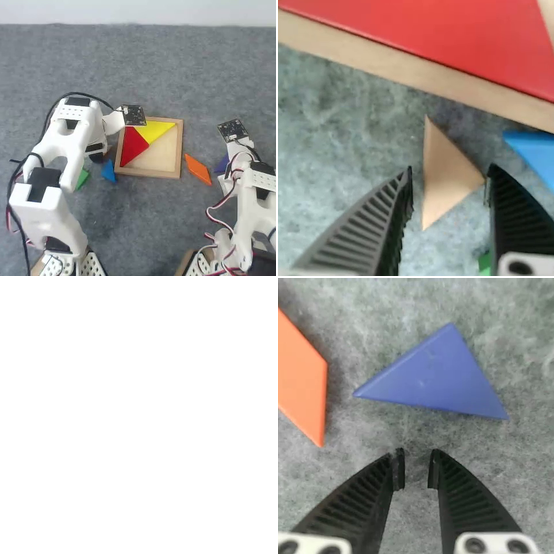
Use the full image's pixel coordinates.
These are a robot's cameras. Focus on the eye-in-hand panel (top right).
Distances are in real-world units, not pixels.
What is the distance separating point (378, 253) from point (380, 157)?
0.044m

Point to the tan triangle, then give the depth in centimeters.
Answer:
(444, 178), 11.6 centimeters

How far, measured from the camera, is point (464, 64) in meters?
0.094

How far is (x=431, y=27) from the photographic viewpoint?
9.0 cm

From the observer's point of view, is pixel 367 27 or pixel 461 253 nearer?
pixel 367 27

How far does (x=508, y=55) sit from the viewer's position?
0.093 meters

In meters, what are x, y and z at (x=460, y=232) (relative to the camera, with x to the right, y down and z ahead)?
(0.021, 0.044, 0.137)

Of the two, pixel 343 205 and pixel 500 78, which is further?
pixel 343 205

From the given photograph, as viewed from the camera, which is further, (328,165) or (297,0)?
(328,165)

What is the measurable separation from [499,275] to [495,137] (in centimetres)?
5.7

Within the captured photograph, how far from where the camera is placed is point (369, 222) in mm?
95

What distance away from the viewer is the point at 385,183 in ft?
0.366

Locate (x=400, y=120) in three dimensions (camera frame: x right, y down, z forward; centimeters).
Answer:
(-0.6, -0.7, 11.2)

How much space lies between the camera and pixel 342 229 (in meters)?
0.092

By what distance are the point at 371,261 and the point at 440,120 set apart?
55 millimetres

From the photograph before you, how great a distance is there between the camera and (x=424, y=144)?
113mm

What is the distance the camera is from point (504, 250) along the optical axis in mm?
80
